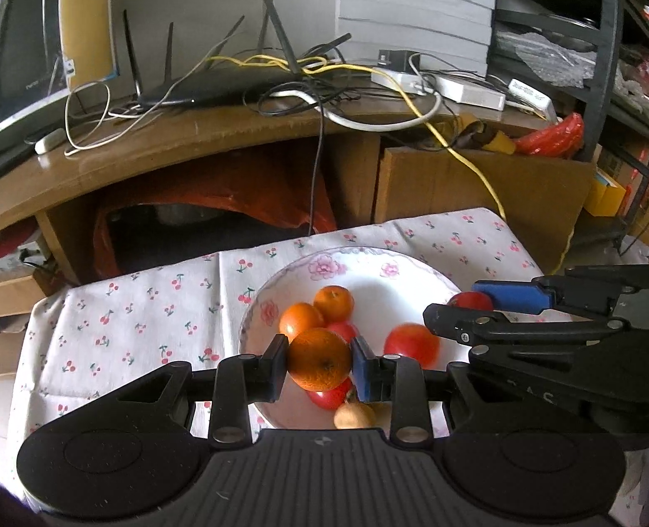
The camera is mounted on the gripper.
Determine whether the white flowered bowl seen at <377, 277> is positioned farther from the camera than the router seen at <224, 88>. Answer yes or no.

No.

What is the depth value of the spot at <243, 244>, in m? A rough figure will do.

Approx. 0.40 metres.

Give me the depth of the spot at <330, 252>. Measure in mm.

Approx. 273 millimetres.

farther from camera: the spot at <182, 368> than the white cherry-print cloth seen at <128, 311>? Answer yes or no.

No.

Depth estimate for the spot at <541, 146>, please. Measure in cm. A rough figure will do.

Approx. 34 centimetres.

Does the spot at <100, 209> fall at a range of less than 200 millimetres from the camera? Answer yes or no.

No.

